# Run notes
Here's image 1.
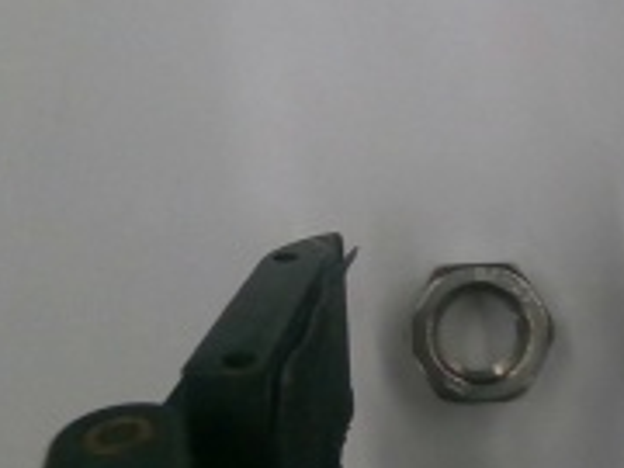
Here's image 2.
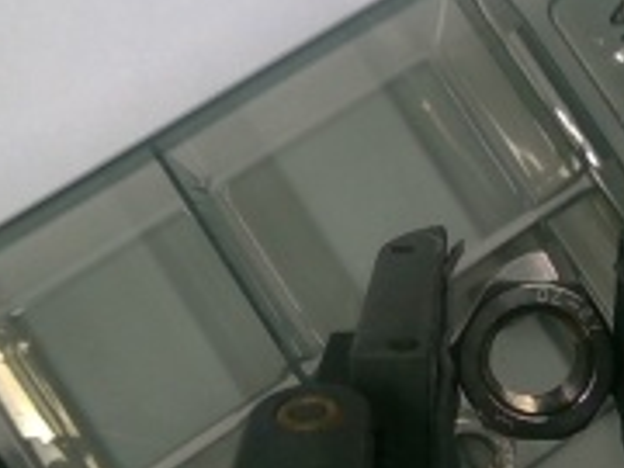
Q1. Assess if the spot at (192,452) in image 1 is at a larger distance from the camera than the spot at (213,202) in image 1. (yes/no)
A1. No.

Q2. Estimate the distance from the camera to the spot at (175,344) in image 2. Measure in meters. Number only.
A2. 0.176

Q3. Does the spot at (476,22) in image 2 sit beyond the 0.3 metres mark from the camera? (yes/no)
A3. No.

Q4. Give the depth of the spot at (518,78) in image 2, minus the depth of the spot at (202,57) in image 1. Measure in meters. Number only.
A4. 0.030

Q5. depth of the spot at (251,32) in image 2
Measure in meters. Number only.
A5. 0.184

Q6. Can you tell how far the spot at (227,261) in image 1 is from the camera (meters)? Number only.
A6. 0.129

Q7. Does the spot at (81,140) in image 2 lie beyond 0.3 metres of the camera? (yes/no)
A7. No.

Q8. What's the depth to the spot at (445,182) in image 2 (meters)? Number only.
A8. 0.175

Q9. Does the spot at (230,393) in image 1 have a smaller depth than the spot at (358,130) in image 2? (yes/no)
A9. Yes.

